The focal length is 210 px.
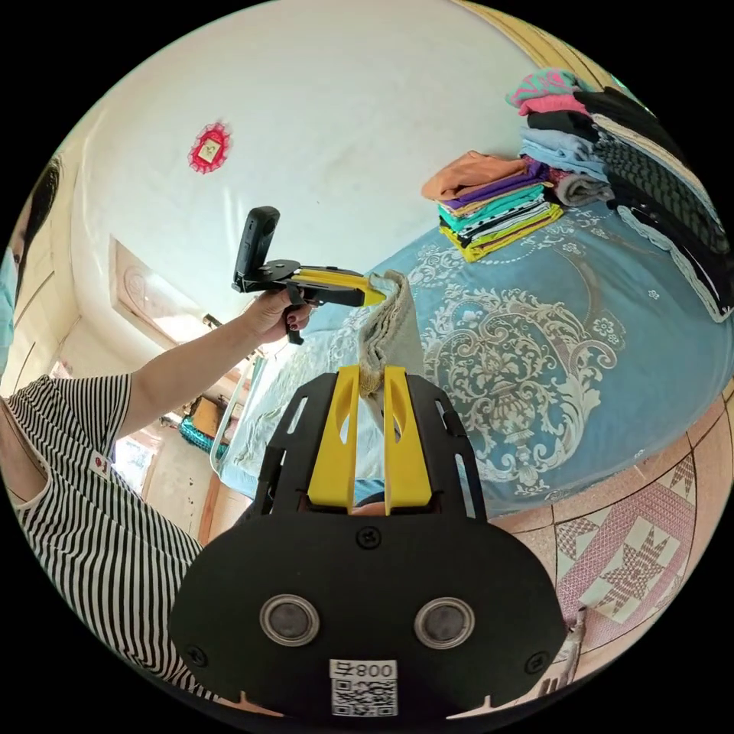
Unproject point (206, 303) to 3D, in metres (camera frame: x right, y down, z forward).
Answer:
(-1.735, -0.727, 1.818)

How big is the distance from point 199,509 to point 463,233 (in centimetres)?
567.1

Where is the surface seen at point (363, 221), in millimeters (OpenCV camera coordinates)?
(-41, -969, 1182)

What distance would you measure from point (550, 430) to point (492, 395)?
0.17 m

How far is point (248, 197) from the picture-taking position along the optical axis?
100.6 cm

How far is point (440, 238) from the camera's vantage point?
3.456ft

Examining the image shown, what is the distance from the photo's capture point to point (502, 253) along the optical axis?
69.8 centimetres

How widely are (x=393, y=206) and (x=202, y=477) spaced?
541.1 cm

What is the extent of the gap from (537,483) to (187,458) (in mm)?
5295

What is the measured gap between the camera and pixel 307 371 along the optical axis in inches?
50.45

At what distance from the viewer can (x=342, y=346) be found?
1149mm

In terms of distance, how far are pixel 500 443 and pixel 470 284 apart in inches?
23.53

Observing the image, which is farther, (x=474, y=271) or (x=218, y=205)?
(x=218, y=205)

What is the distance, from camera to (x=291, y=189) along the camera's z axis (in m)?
1.00

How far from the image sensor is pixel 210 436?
10.493ft

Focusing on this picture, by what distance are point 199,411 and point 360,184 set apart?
406.5cm

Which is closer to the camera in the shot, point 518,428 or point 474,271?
point 518,428

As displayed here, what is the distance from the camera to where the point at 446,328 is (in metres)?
0.71

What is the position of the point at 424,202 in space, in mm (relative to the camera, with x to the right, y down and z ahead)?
(333, -1031, 1044)

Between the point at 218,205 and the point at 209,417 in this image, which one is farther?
the point at 209,417

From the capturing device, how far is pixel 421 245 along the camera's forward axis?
1139 millimetres

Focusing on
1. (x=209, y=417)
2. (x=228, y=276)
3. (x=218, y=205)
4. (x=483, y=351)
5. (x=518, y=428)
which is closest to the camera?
(x=518, y=428)

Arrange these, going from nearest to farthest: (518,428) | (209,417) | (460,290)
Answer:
1. (518,428)
2. (460,290)
3. (209,417)
